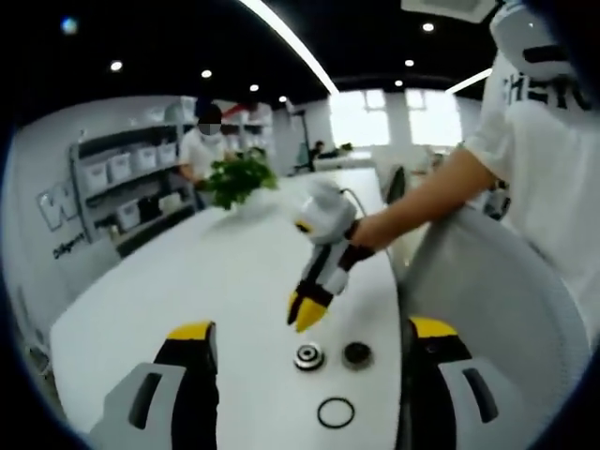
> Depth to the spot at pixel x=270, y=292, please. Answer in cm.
Maybe 40.5 centimetres.
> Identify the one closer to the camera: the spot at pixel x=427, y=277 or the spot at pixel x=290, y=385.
The spot at pixel x=290, y=385 is closer.
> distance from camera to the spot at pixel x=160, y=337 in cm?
28.7 centimetres, roughly.
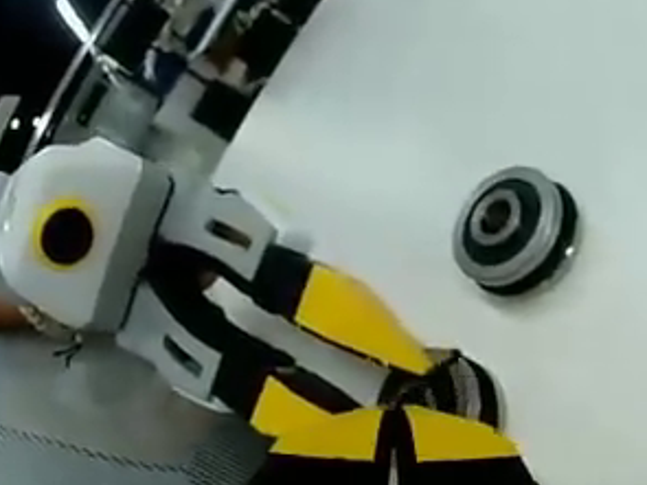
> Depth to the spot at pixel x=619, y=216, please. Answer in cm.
Maybe 12.5 centimetres.
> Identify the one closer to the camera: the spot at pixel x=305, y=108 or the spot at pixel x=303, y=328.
The spot at pixel x=303, y=328 is closer.
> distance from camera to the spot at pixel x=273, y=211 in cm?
36.2 centimetres, roughly.
